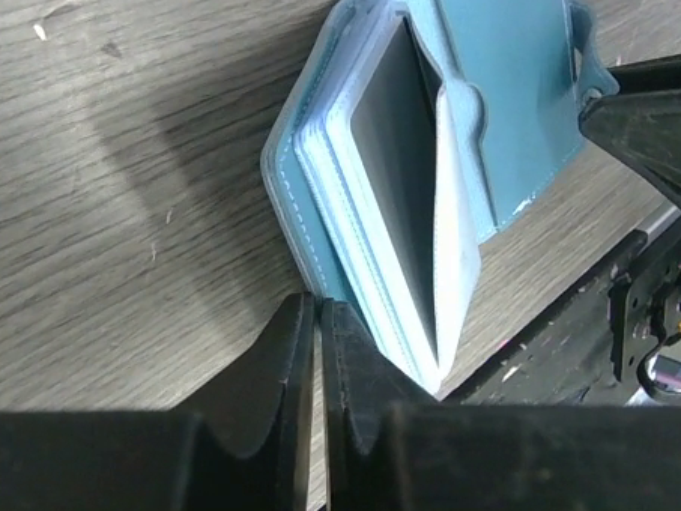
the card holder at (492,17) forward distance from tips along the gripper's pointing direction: 0.10 m
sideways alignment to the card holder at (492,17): 0.05 m to the right
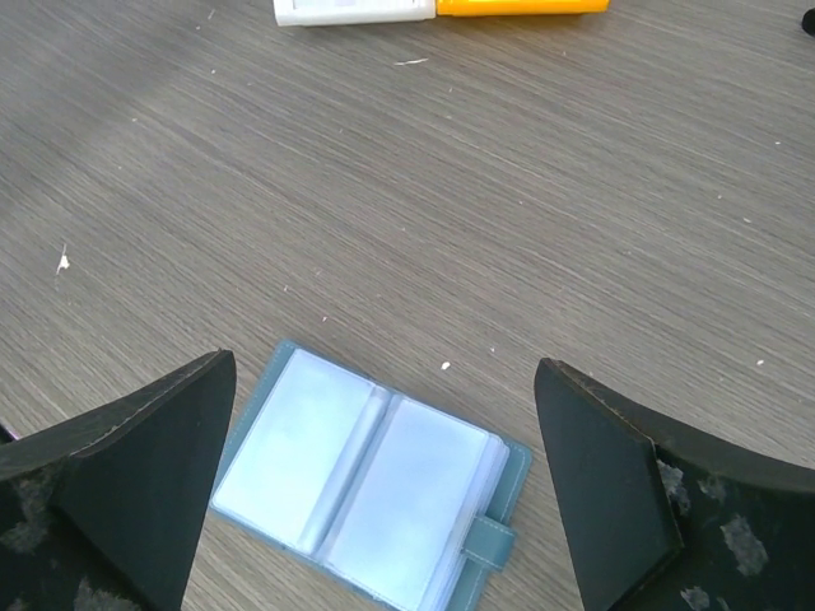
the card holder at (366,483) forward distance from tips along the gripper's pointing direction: 0.03 m
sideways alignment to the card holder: 0.01 m to the left
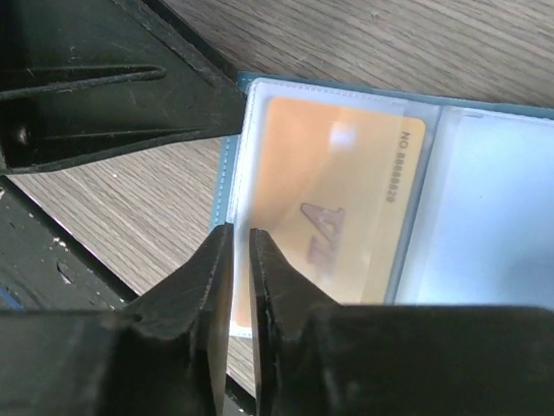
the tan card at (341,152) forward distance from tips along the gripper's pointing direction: 0.03 m
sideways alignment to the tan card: 0.04 m to the right
